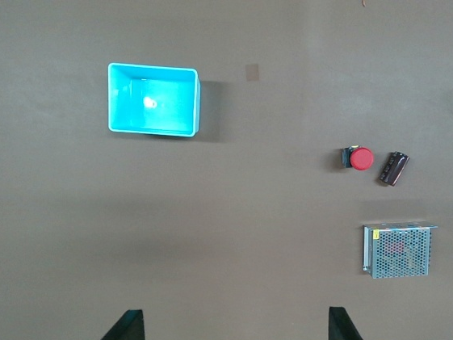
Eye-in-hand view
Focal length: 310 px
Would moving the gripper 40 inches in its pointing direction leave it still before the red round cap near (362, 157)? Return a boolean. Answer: false
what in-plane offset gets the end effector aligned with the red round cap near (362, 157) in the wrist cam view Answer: 7.3 inches to the right and 3.8 inches up
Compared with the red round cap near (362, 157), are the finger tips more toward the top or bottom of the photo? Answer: bottom
